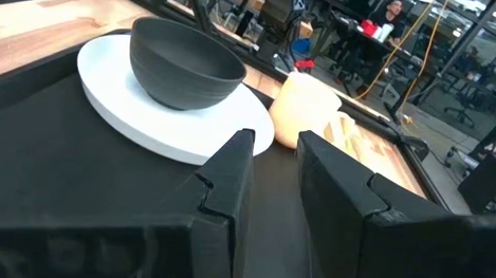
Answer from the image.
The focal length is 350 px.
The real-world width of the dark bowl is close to 12.8 cm.
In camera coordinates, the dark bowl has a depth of 36.9 cm.
